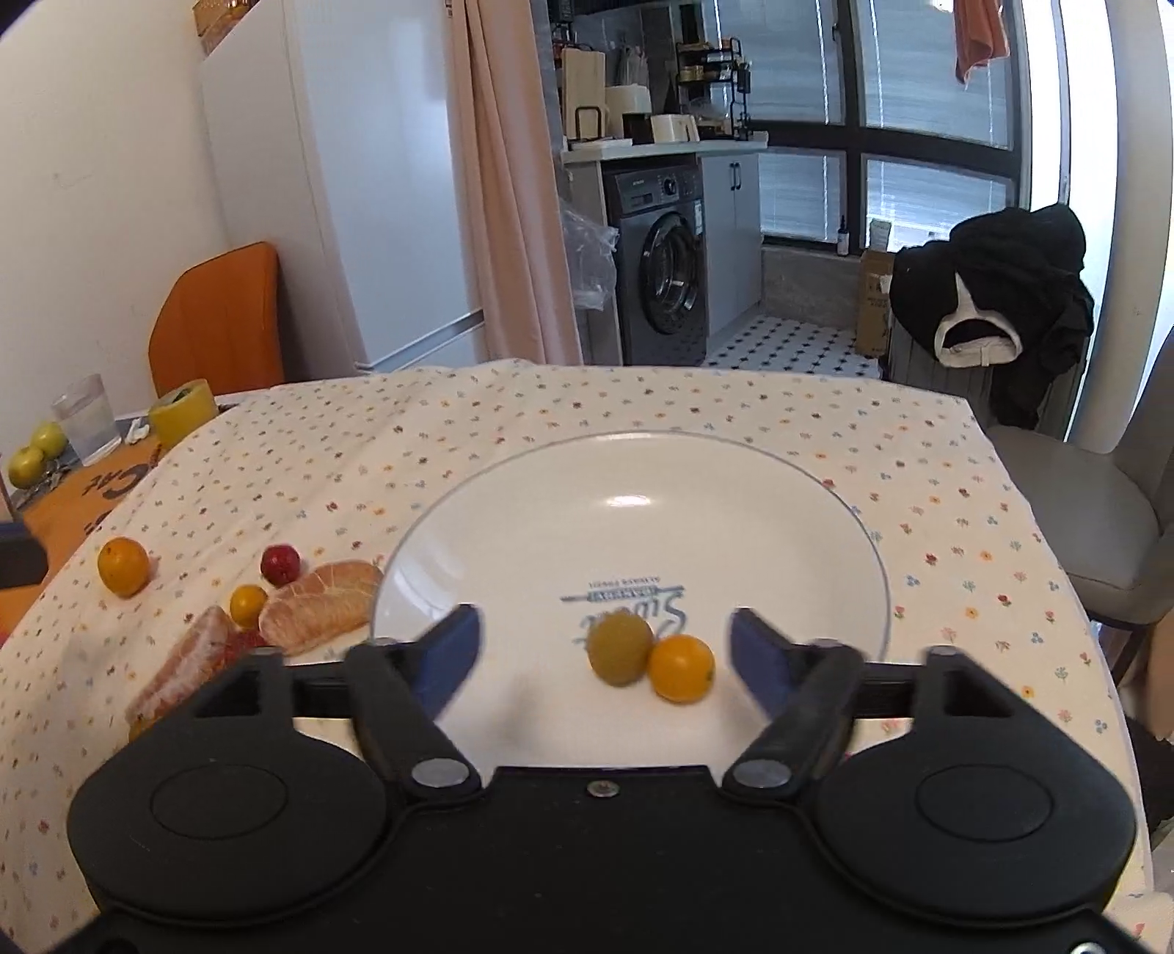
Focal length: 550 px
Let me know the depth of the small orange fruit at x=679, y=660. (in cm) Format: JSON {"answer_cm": 19.0}
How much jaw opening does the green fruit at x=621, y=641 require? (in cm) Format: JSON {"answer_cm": 2.5}
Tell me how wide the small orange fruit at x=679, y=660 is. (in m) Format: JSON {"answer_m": 0.025}
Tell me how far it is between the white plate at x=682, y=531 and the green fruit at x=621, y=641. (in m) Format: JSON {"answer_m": 0.083}
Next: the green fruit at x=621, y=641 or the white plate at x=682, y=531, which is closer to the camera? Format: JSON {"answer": "green fruit"}
